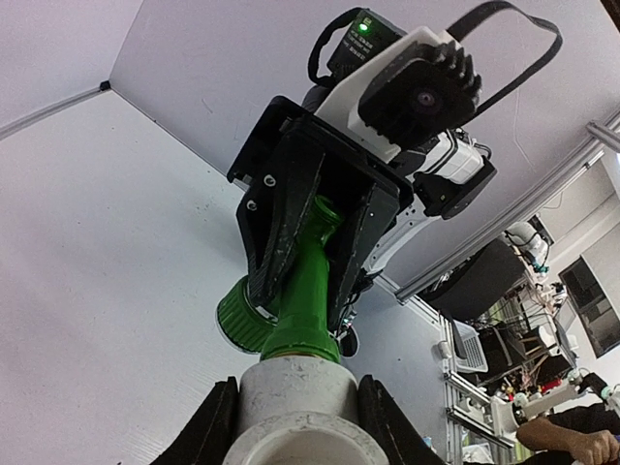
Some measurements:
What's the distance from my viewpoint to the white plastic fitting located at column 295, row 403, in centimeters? 7.3 cm, roughly.
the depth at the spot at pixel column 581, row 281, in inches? About 167.0 in.
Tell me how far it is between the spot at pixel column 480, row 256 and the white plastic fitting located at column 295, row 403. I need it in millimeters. roughly 1467 mm
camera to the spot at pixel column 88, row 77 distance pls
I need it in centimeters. Around 65.4 cm.
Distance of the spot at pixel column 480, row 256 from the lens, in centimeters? 130.5 cm, roughly.
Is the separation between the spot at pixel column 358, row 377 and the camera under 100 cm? Yes
